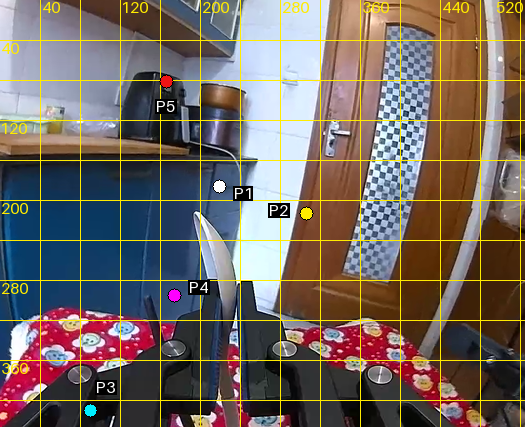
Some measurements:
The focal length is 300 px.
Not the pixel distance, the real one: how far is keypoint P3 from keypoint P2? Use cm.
147.9 centimetres
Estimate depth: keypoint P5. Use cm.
105.0 centimetres
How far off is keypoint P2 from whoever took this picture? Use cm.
150.5 centimetres
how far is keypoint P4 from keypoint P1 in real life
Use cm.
48.8 centimetres
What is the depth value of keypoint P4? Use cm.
114.5 centimetres
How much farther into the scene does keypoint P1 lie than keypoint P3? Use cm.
123.3 centimetres
